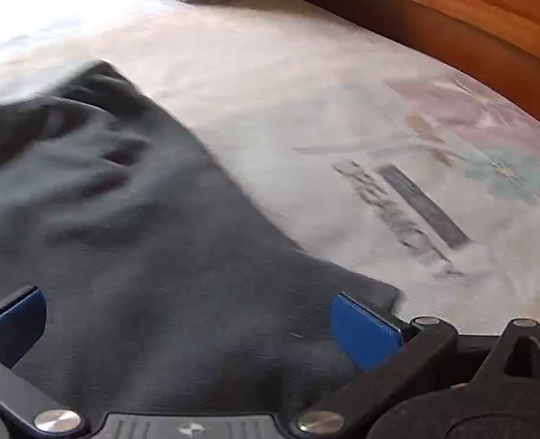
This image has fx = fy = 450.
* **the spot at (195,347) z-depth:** 15.7 centimetres
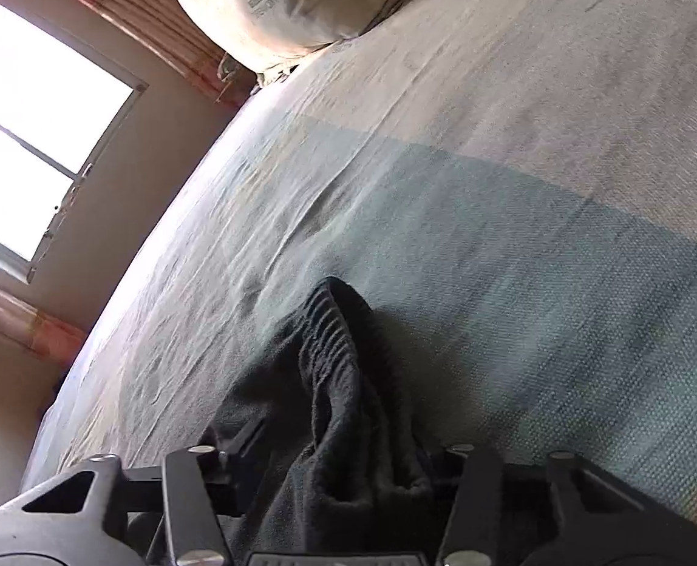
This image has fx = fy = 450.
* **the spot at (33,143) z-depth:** 210.4 centimetres
